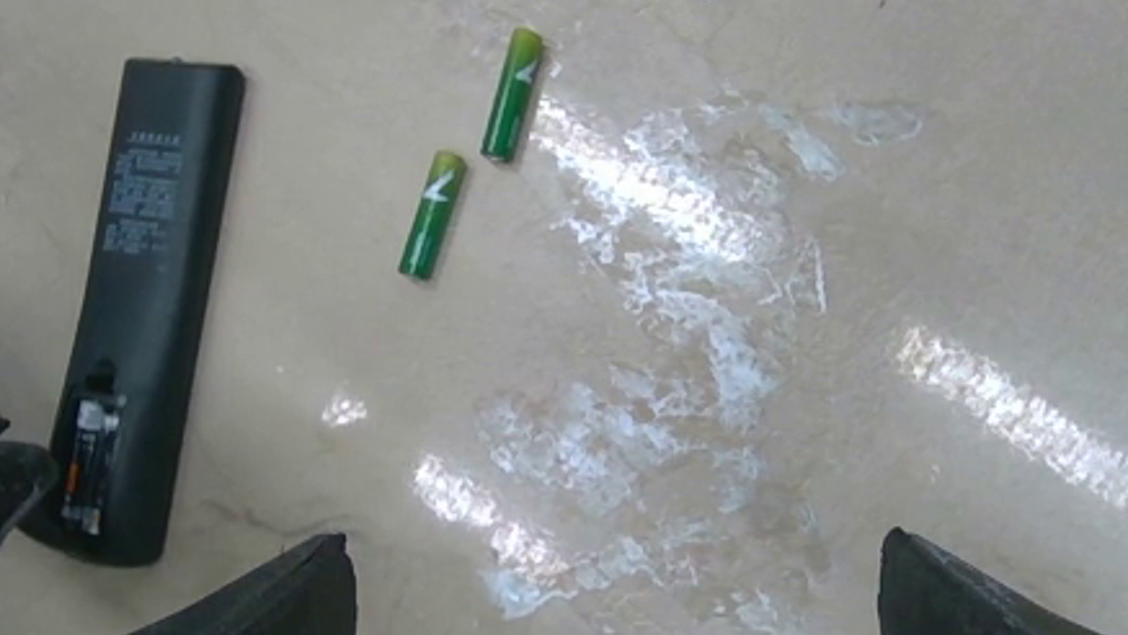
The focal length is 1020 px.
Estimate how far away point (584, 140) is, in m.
0.334
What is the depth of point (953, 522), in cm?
29.8
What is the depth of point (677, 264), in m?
0.324
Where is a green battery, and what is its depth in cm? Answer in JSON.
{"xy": [512, 101], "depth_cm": 33.4}
